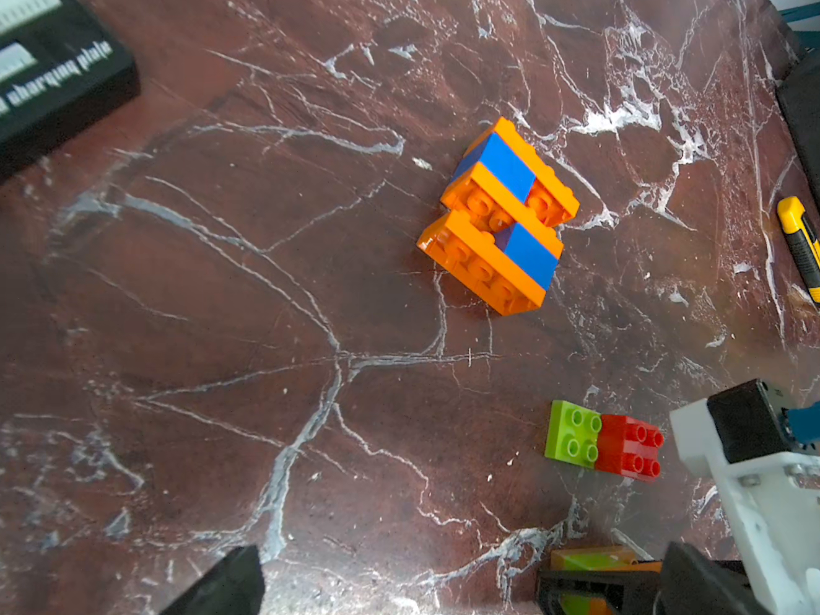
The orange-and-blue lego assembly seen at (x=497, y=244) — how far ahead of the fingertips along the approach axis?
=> 14.5 centimeters
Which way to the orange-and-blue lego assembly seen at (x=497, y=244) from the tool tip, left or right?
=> Right
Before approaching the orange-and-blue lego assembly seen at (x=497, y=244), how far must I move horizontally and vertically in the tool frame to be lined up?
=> 1.9 centimeters right / 2.8 centimeters up
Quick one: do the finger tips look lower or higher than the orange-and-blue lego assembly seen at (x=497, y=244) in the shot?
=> Lower
